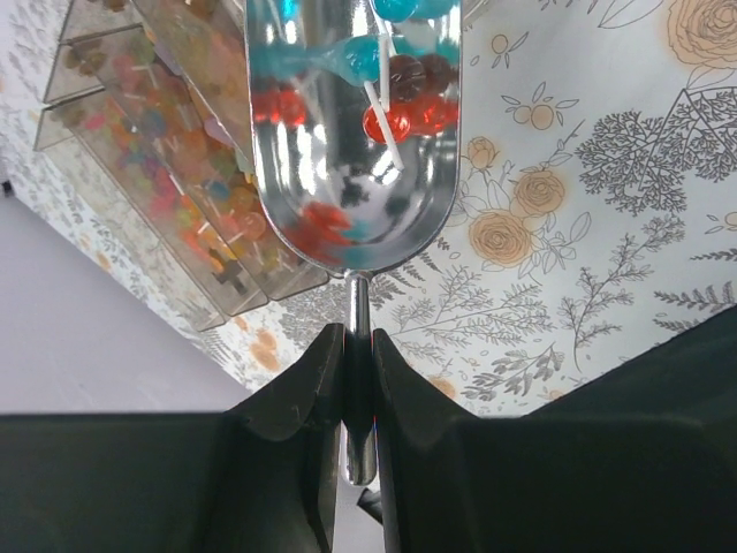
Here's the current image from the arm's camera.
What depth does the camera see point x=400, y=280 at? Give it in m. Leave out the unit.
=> 0.355
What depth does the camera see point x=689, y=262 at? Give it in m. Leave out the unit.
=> 0.234
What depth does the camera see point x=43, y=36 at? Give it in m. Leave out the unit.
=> 0.414
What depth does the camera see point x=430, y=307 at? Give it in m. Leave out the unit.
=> 0.355
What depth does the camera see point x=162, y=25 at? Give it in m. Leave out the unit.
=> 0.255
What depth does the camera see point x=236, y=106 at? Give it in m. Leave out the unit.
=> 0.277
